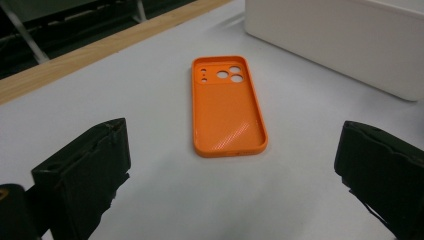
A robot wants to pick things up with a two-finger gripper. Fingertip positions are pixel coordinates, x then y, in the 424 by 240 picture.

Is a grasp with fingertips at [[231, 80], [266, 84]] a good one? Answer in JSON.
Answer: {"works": true}

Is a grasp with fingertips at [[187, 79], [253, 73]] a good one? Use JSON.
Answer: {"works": true}

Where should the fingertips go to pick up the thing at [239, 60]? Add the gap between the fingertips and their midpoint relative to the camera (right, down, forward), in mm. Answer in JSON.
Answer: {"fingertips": [[187, 102], [261, 98]], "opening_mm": 90, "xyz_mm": [15, -24, 262]}

